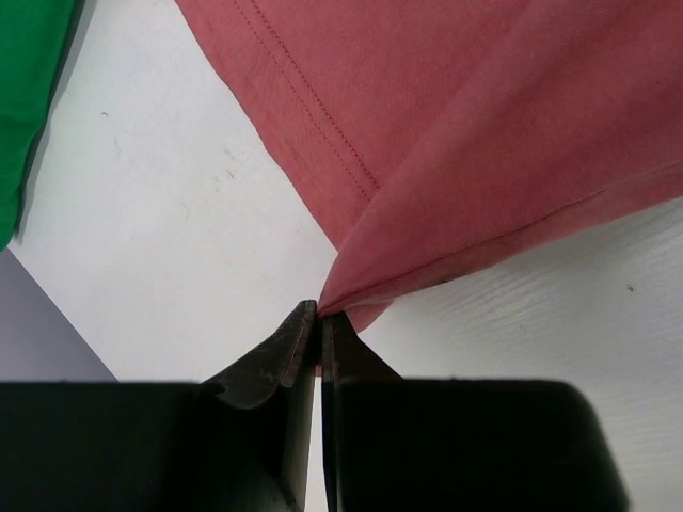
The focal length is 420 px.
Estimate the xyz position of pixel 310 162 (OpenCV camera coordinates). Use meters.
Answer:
(-0.011, -0.041, 0.171)

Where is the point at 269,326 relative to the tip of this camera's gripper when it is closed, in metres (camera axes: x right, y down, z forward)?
(-0.032, 0.018, 0.080)

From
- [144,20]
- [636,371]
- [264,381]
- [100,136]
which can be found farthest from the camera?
[100,136]

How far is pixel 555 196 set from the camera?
0.121m

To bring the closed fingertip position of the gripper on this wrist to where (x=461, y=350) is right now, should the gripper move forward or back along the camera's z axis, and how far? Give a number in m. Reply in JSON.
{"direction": "forward", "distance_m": 0.030}

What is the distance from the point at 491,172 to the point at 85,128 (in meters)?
0.218

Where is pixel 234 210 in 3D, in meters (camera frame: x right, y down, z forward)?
(-0.051, -0.026, 0.205)

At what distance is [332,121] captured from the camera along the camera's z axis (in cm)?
15.7

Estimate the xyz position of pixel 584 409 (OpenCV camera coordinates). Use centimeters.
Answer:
(2.1, 1.2, 3.5)

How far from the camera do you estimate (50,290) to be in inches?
12.97

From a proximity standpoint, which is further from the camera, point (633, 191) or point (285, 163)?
point (285, 163)

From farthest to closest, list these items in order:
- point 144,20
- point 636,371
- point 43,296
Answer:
point 43,296
point 144,20
point 636,371

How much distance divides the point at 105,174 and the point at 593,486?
26.7cm

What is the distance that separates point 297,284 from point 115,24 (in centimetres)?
14.7

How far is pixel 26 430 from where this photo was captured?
32 mm

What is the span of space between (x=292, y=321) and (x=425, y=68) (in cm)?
9.1

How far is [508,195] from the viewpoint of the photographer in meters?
0.126

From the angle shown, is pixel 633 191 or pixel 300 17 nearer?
pixel 633 191

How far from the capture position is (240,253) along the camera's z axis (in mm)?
215

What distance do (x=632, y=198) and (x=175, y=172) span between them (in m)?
0.194

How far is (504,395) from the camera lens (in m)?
0.034

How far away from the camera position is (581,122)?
113 millimetres

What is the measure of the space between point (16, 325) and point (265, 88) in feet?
1.113

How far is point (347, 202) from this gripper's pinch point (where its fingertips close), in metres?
0.045

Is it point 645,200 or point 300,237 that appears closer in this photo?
point 645,200

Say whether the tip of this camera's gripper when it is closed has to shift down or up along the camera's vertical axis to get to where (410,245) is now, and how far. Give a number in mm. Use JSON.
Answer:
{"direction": "up", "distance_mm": 22}

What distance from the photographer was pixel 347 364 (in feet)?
0.290
